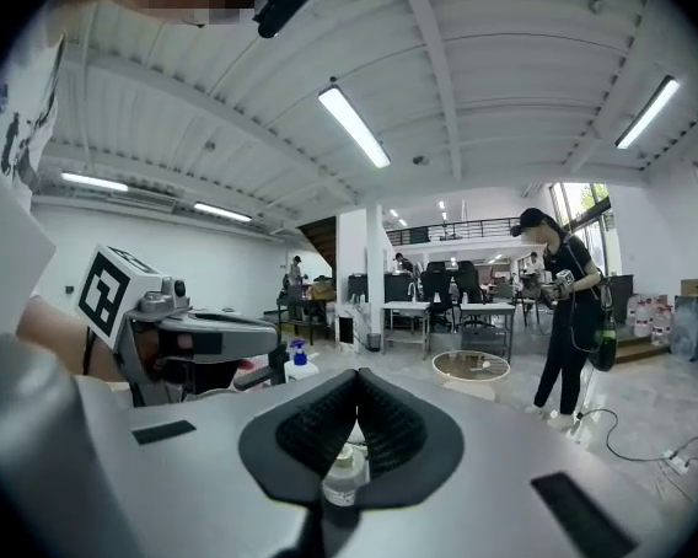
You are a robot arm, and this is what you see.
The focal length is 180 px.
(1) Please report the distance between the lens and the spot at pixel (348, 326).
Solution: 125.1 in
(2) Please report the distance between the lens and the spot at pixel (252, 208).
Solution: 143.9 in
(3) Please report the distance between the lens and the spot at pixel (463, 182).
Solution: 105.8 in
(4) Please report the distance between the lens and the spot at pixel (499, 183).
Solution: 94.1 in
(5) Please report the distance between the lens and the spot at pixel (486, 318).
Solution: 111.2 in
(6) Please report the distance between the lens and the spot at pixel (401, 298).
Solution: 133.2 in
